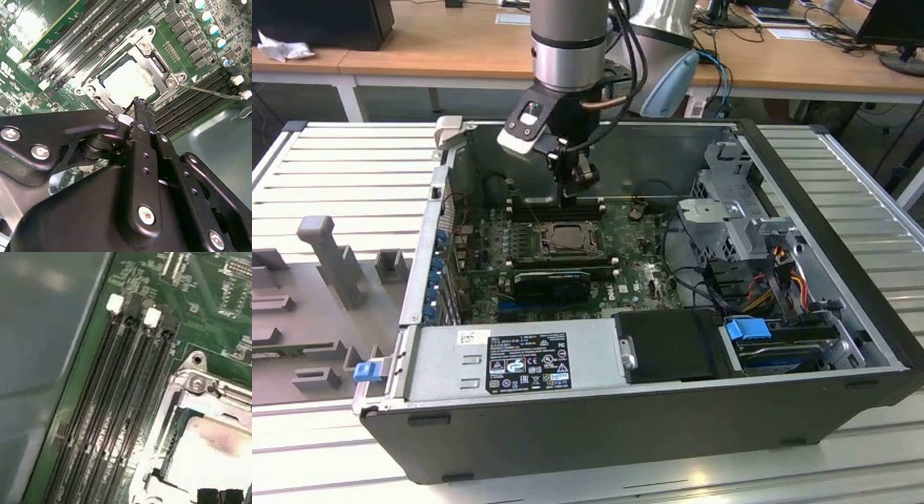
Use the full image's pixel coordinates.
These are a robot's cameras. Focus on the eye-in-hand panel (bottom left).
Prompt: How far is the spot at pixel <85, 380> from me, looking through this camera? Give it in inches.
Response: 9.3 inches

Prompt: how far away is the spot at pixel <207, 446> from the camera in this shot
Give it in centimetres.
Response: 22.1 centimetres

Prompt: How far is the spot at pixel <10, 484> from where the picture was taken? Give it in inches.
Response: 9.4 inches

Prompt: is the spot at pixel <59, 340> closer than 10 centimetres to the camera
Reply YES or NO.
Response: NO

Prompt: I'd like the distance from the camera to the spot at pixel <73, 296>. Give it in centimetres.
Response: 20.4 centimetres

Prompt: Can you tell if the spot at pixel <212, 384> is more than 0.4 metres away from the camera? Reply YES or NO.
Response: NO

